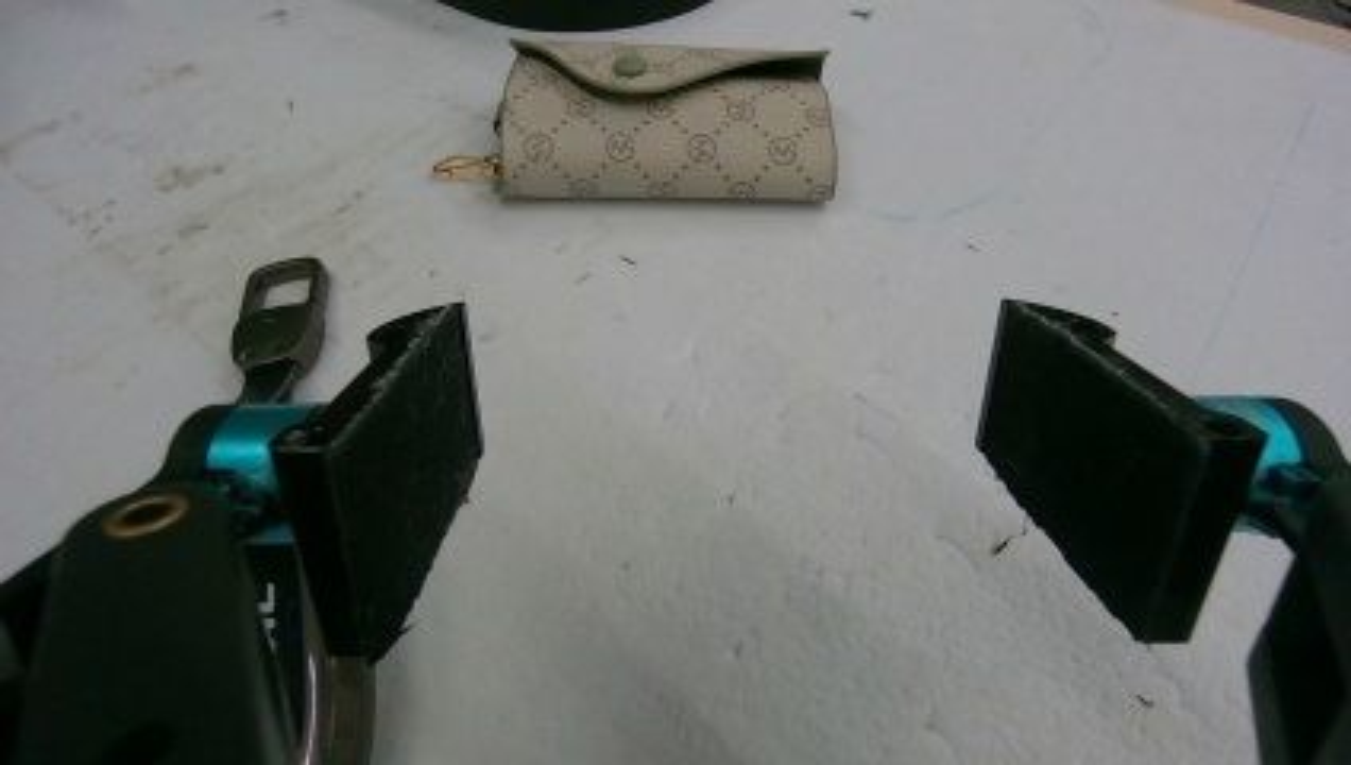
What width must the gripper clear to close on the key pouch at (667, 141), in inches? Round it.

2 in

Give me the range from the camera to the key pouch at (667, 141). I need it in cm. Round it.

21 cm

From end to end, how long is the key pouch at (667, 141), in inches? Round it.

4 in

